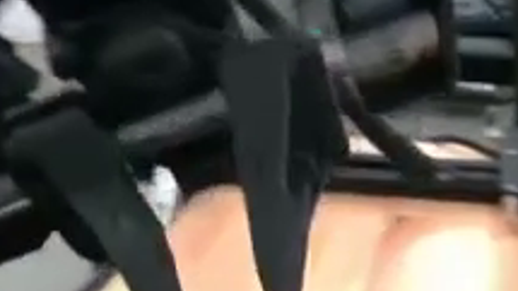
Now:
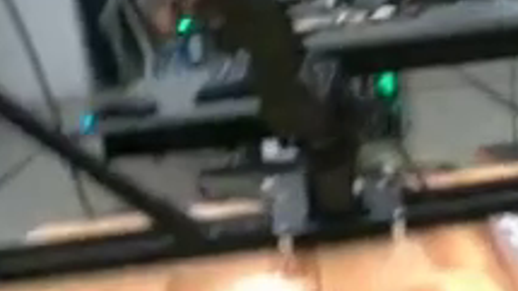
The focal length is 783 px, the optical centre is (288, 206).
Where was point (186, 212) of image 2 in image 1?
[417, 152]
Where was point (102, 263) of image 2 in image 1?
[327, 183]
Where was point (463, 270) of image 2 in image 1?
out of view
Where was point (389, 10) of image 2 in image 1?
out of view
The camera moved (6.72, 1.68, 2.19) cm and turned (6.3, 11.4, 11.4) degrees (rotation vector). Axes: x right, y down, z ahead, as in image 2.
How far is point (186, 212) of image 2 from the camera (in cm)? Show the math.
Same point in image 1: (417, 152)
Lens distortion: small
Without the rotation = (417, 152) rotated by (-6.3, -11.4, -11.4) degrees = (256, 229)
Parallax in x = 256 - 186 = 70 px
Pixels from centre = 256 - 288 = -32 px
Depth = (focal length × move right - pixels from centre × move ahead) / parallax = (783 × 6.72 - (-32) × 2.19) / 70 = (5261.76 - (-70.08)) / 70 = 5331.84 / 70 = 76.2 cm
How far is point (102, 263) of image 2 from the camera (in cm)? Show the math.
Same point in image 1: (327, 183)
Lens distortion: small
Without the rotation = (327, 183) rotated by (-6.3, -11.4, -11.4) degrees = (174, 277)
Parallax in x = 174 - 102 = 72 px
Pixels from centre = 174 - 288 = -114 px
Depth = (focal length × move right - pixels from centre × move ahead) / parallax = (783 × 6.72 - (-114) × 2.19) / 72 = (5261.76 - (-249.66)) / 72 = 5511.42 / 72 = 76.5 cm
